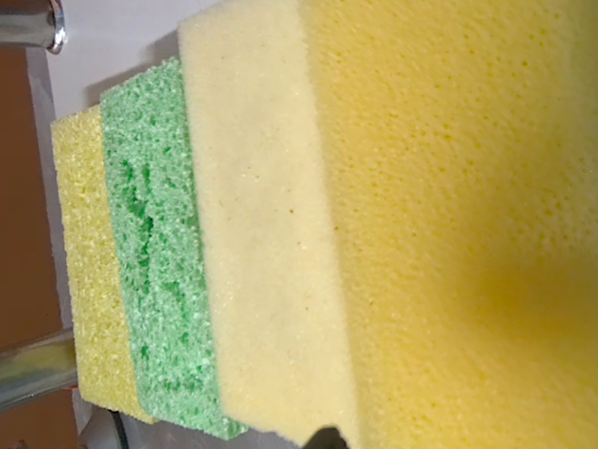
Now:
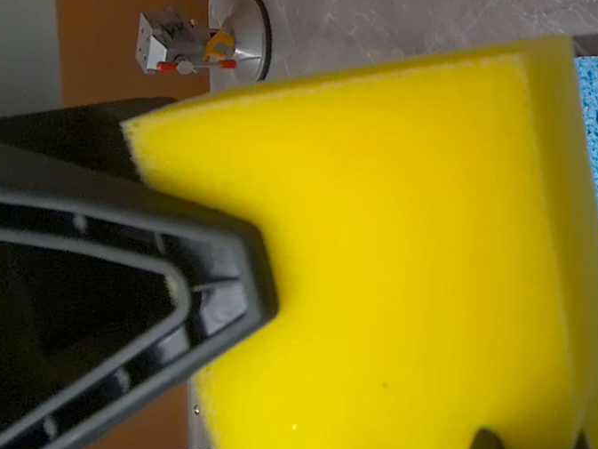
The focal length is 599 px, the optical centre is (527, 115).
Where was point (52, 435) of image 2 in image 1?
moved
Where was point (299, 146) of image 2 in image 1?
moved
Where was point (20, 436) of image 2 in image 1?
moved
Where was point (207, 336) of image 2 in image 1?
moved
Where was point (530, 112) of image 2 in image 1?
moved
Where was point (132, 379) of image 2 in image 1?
moved
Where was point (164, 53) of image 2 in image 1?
out of view
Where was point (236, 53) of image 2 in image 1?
out of view
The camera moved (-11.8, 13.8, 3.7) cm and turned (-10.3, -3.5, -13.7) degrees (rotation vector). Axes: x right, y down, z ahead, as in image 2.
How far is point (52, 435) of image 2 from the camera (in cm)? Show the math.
Same point in image 1: it moved, so can't triangulate
Depth ≈ 9.8 cm
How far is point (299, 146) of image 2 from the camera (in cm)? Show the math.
Same point in image 1: it moved, so can't triangulate
Depth ≈ 8.6 cm
